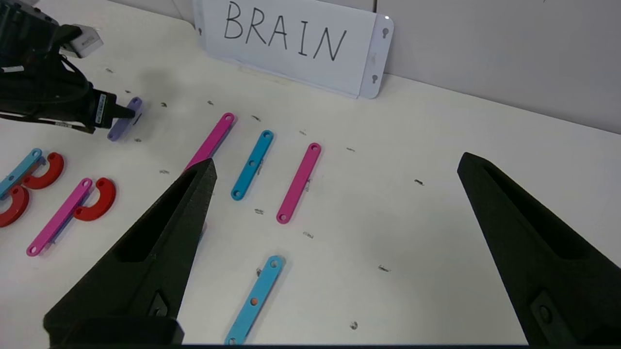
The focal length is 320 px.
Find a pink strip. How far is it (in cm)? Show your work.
Pixel: (294, 194)
Edge pixels: (281, 223), (317, 143)
Span in pixels = √((317 - 281)² + (223 - 143)²) = 88 px
Real span ≈ 12.9 cm
Depth = focal length × real span / span in pixels = 320 × 12.9 / 88 = 46.9 cm
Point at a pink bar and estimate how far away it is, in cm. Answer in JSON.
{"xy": [205, 151], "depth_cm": 48.0}
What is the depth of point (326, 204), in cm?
43.3
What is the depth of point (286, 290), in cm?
39.2
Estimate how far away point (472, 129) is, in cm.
45.3
